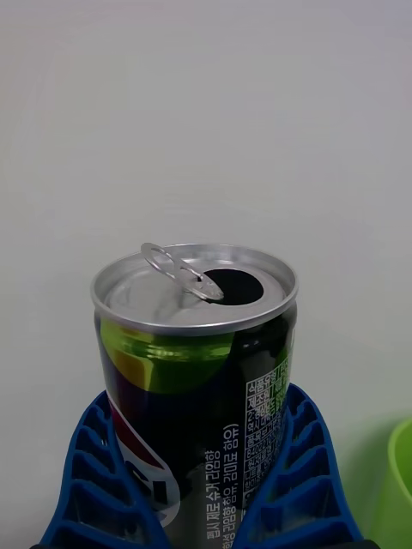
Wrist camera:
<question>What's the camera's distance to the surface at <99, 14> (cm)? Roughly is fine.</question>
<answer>Around 15 centimetres.</answer>
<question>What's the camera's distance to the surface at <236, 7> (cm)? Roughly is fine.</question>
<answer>Around 16 centimetres.</answer>
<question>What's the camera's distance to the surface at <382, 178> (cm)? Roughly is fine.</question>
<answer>Around 22 centimetres.</answer>
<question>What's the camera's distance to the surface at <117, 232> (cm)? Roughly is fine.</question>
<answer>Around 18 centimetres.</answer>
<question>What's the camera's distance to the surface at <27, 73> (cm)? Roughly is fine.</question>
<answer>Around 15 centimetres.</answer>
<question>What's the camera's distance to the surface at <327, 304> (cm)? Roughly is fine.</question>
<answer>Around 24 centimetres.</answer>
